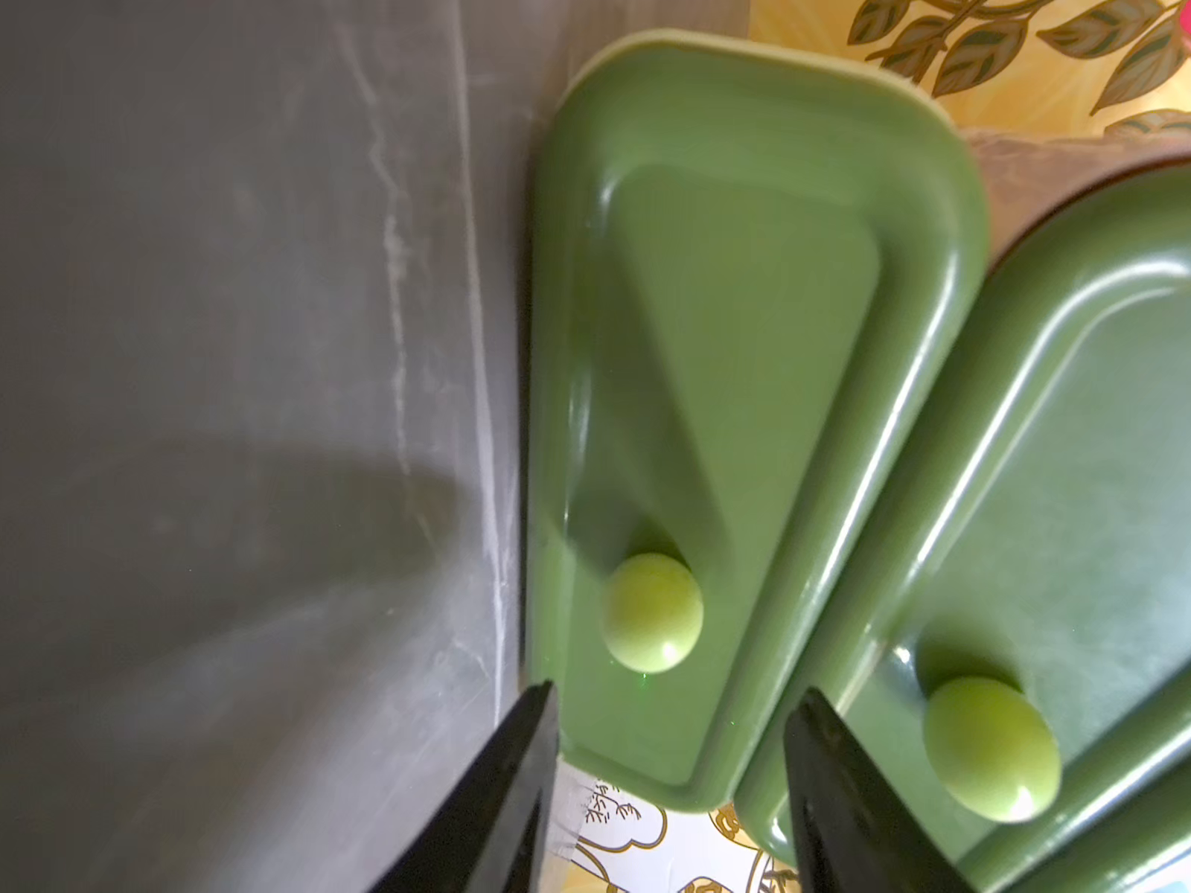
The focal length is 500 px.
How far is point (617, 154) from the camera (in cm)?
7.8
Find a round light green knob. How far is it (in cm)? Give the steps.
Position in the image: (991, 749)
Opposite edges: (941, 782), (1040, 716)
Size in the image = √((1040 - 941)² + (782 - 716)²) = 119 px
Actual size ≈ 2.3 cm
Depth = focal length × actual size / size in the image = 500 × 2.3 / 119 = 9.7 cm
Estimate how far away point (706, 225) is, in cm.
8.0
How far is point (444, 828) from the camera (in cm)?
6.2
